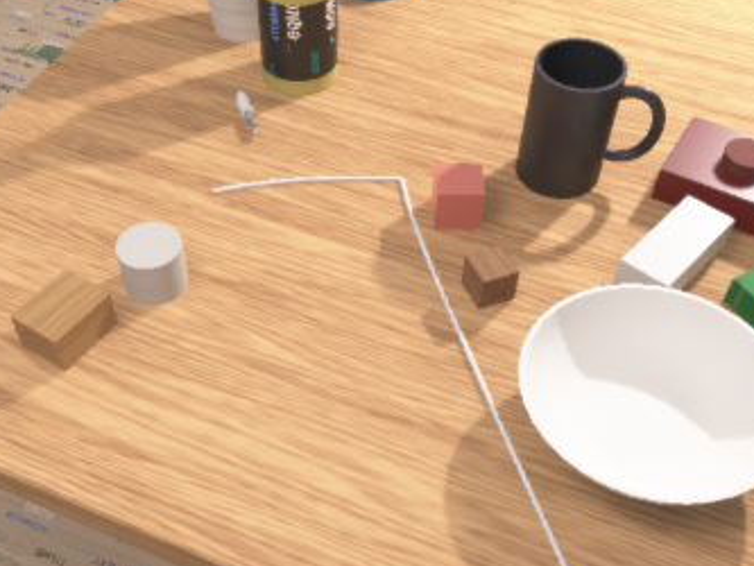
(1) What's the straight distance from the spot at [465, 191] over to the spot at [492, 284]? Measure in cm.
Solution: 8.4
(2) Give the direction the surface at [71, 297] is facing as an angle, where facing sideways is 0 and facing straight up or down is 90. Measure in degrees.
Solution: 90
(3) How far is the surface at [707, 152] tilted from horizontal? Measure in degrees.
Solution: 0
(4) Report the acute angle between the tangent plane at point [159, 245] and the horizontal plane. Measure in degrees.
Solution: 0
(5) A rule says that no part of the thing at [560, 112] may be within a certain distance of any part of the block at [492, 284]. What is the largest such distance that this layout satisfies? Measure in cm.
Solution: 9.4
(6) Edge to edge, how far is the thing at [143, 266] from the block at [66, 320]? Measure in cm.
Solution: 2.3
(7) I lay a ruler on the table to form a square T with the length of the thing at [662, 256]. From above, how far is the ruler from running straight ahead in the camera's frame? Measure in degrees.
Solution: 48
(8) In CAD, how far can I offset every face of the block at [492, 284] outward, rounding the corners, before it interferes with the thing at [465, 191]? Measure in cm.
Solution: 4.5
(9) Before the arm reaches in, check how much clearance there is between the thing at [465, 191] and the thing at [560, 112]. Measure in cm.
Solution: 4.2
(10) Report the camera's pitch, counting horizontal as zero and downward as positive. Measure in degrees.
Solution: 47
